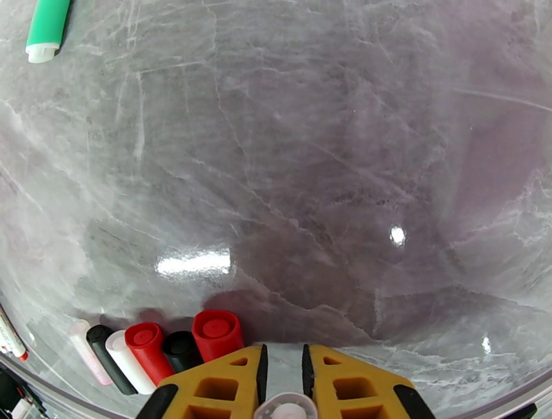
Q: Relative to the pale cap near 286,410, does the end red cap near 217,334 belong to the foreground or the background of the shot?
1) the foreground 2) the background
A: 2
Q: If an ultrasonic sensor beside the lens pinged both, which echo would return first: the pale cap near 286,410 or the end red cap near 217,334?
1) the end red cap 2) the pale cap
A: 2
